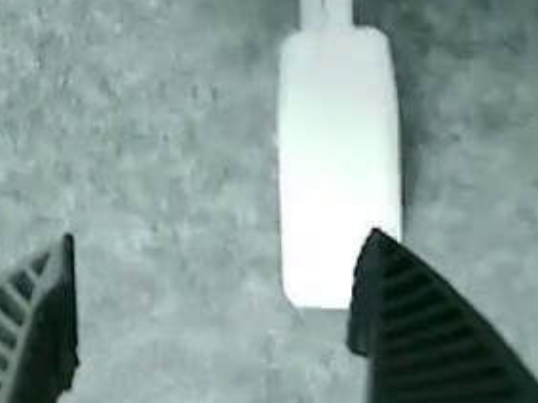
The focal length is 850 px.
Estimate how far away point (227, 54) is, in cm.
18.4
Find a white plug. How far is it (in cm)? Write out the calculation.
Pixel: (341, 128)
Edges: (278, 150), (398, 147)
Apparent size = sqrt((398 - 278)^2 + (150 - 147)^2) = 120 px
Physical size ≈ 2.1 cm
Distance from the camera = focal length * physical size / apparent size = 850 * 2.1 / 120 = 14.9 cm
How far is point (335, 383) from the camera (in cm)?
18.9
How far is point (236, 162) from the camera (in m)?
0.187
